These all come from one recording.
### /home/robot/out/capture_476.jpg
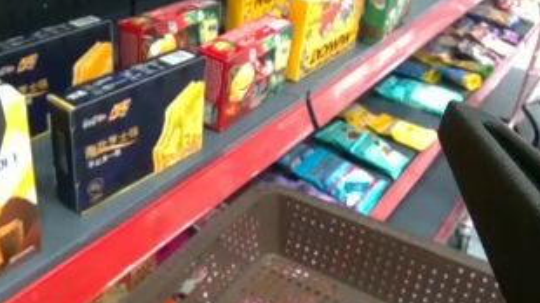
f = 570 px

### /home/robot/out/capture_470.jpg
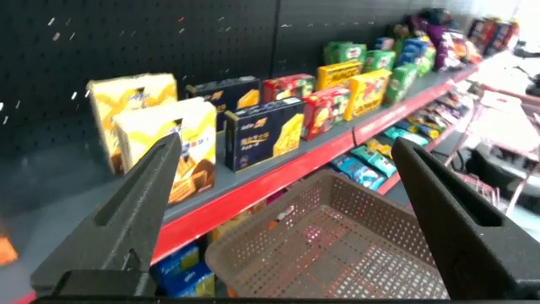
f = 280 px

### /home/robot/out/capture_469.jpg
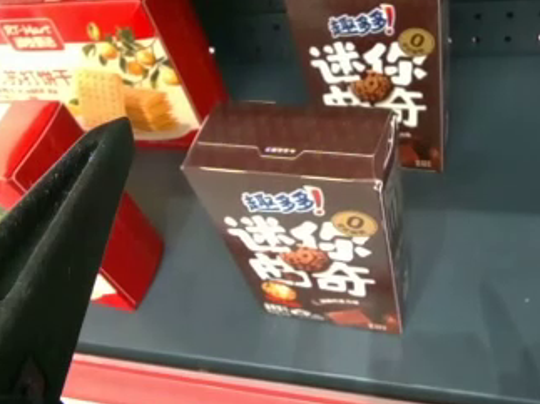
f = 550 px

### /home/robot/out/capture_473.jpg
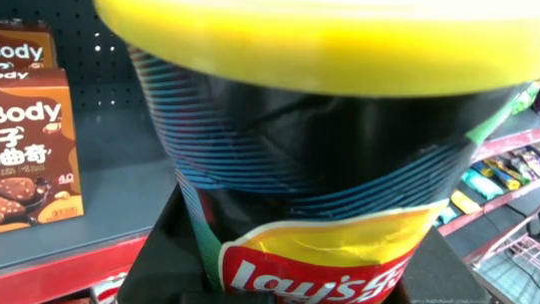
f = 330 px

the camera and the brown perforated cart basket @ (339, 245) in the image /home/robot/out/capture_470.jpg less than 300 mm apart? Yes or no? No.
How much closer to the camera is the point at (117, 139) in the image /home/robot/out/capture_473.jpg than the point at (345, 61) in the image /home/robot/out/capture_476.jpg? 283 mm.
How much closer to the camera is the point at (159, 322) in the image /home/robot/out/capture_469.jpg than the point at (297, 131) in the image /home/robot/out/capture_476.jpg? 313 mm.
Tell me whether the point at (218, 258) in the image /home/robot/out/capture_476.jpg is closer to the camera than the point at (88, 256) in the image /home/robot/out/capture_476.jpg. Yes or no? No.
